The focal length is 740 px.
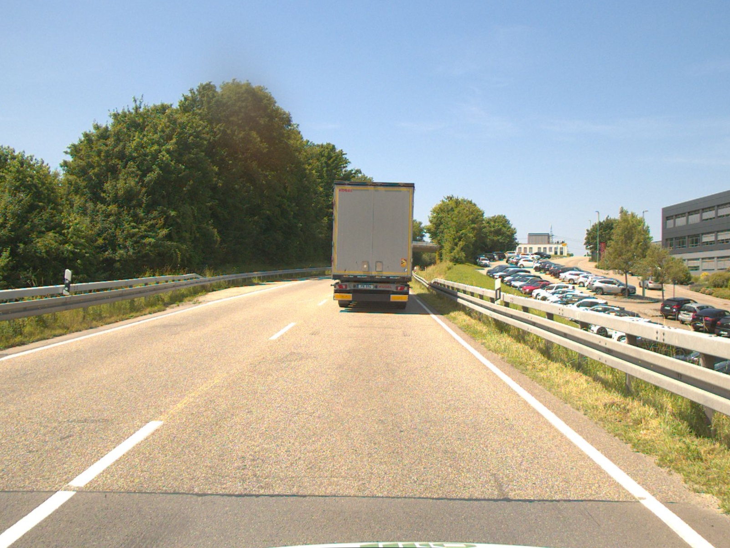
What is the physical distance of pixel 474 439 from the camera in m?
6.84

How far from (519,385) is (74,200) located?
1465 inches

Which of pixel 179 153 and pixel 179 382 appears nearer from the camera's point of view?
pixel 179 382

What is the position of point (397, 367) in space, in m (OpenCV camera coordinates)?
(0.52, 1.40, 11.65)

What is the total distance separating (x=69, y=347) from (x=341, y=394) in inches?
286

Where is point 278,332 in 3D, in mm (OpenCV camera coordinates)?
(-2015, 1295, 17223)

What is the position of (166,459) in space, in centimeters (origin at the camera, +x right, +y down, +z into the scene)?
(-163, 145, 610)

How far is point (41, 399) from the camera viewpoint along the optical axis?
8618 millimetres

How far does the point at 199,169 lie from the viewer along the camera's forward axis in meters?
49.5

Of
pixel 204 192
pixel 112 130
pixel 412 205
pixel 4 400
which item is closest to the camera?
pixel 4 400

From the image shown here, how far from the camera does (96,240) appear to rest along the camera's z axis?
40837 millimetres

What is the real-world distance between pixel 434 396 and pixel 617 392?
87.4 inches

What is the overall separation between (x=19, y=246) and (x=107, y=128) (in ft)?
41.0

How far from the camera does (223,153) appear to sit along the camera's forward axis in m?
57.8

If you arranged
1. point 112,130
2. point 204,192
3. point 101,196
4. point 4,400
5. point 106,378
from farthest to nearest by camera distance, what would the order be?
point 204,192 > point 112,130 > point 101,196 > point 106,378 > point 4,400

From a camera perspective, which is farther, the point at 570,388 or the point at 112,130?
the point at 112,130

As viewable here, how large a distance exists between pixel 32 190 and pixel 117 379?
101 ft

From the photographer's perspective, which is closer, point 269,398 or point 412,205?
point 269,398

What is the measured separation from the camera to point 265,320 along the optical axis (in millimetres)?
20805

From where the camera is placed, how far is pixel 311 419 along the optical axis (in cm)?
762

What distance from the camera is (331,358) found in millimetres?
12644

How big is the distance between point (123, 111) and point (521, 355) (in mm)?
41167

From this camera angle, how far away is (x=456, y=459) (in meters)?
6.16
